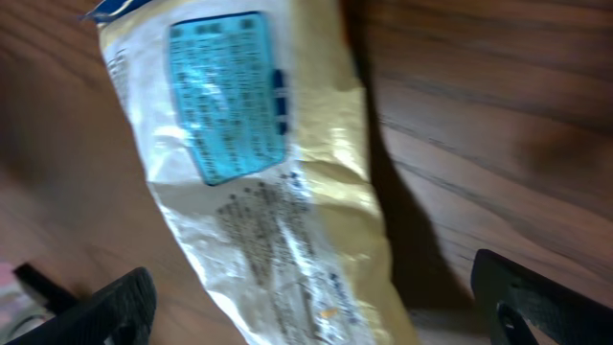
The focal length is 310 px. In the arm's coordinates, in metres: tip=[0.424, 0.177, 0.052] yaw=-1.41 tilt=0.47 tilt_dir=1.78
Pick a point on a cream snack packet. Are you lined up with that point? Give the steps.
Cream snack packet: at (239, 89)
Where the gripper would land: (336, 236)
Gap right in the picture ≈ -0.036 m
Gap up in the picture ≈ 0.051 m
Picture right, in the arm's axes = (cos(yaw), sin(yaw)) = (cos(-1.41), sin(-1.41)) = (0.160, -0.987)
Picture up, in the arm's axes = (-sin(yaw), cos(yaw)) = (0.987, 0.160)
Move = gap right × picture right + gap up × picture up = -0.036 × (0.160, -0.987) + 0.051 × (0.987, 0.160) = (0.045, 0.044) m
Target = tip + move = (0.424, 0.177) + (0.045, 0.044) = (0.469, 0.221) m
Distance to move = √(0.045² + 0.044²) = 0.063 m
Lined up (within 0.02 m)? 0.063 ≥ 0.02, so no
